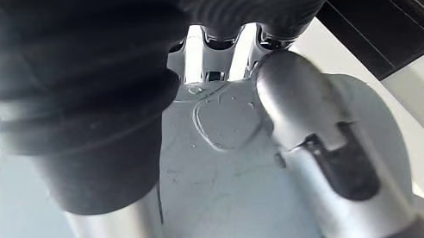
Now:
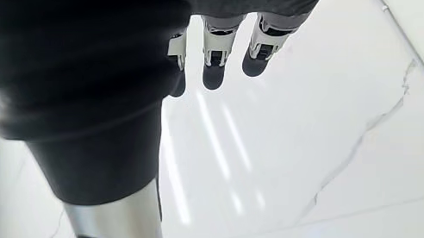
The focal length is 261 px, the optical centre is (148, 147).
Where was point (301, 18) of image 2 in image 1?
on the gripper
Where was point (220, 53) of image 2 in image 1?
on the gripper
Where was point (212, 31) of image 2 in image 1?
on the gripper
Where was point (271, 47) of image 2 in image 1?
on the gripper
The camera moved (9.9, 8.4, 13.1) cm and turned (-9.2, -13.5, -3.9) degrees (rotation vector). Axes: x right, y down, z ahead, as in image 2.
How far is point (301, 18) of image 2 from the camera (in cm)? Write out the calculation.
Match in image 1: it moves with the camera, so can't triangulate
Depth by eye ~ 9.5 cm
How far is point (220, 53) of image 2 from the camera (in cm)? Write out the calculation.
Match in image 1: it moves with the camera, so can't triangulate
Depth by eye ~ 18.6 cm
